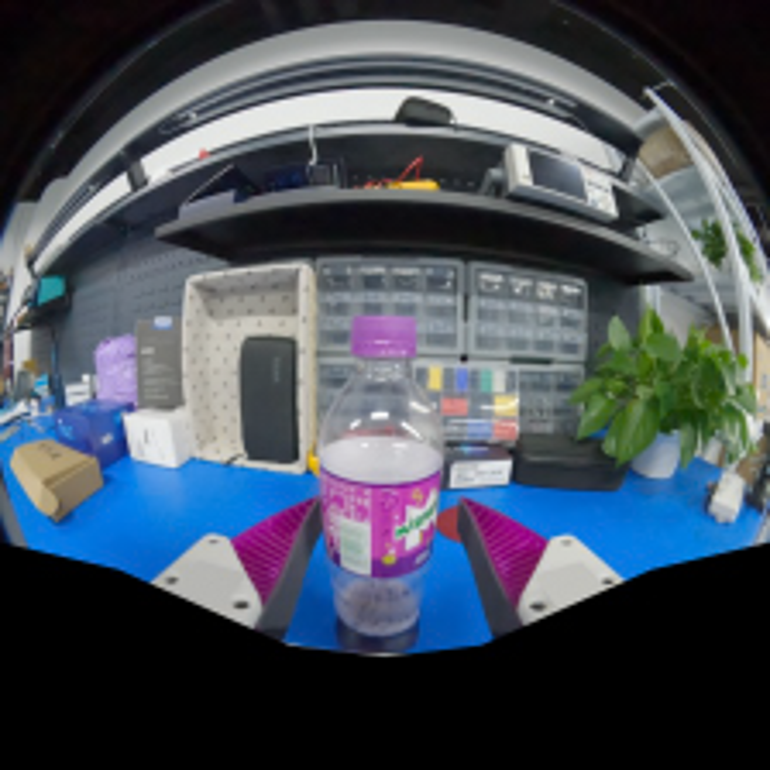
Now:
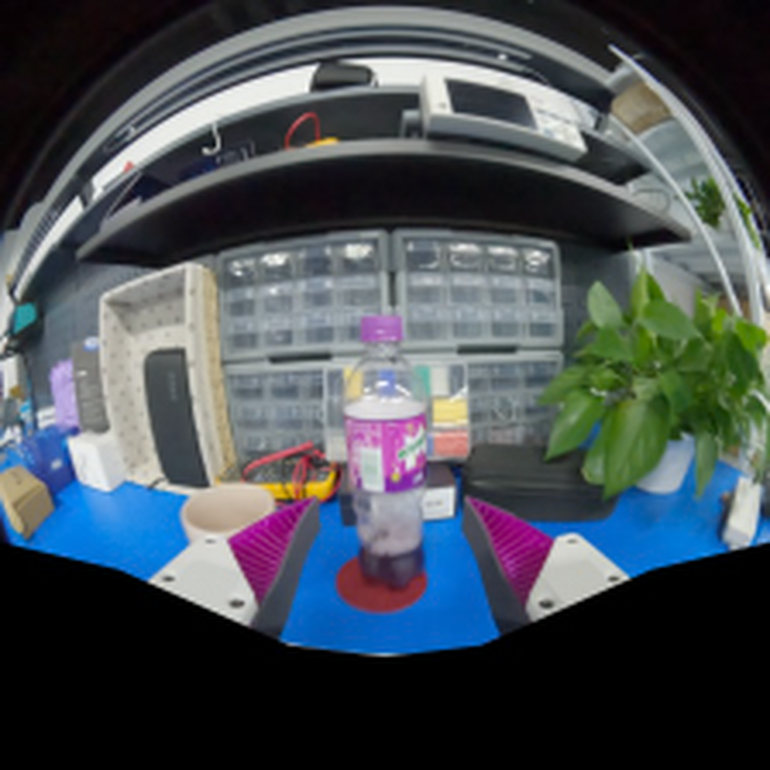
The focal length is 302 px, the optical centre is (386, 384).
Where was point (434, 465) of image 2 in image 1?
[492, 445]
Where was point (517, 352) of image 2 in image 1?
[552, 364]
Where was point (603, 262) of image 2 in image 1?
[620, 293]
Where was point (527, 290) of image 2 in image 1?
[562, 317]
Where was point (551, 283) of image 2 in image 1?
[580, 312]
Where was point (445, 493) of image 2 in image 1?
[503, 464]
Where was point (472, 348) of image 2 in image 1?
[520, 359]
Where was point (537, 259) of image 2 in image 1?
[572, 293]
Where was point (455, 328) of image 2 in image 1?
[509, 342]
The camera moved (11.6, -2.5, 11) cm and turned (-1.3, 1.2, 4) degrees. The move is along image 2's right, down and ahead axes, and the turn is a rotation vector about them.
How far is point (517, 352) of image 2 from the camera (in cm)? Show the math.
Match in image 1: (552, 364)
Lens distortion: too large to triangulate
Depth by eye: about 43.8 cm
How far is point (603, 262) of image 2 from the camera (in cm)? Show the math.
Match in image 1: (620, 293)
Lens distortion: too large to triangulate
Depth by eye: about 55.3 cm
